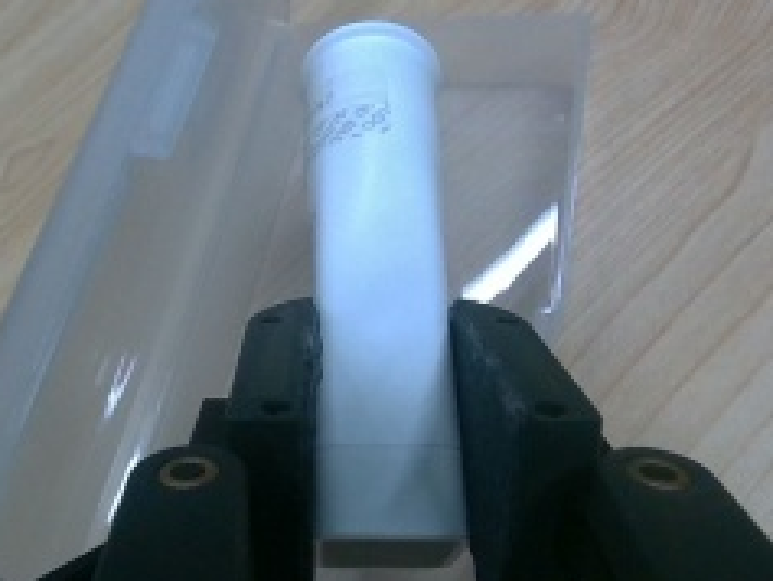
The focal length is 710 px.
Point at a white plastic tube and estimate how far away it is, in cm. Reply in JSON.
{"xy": [389, 494], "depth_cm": 9.1}
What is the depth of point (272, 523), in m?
0.080
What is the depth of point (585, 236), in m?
0.152
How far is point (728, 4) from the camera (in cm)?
17.0
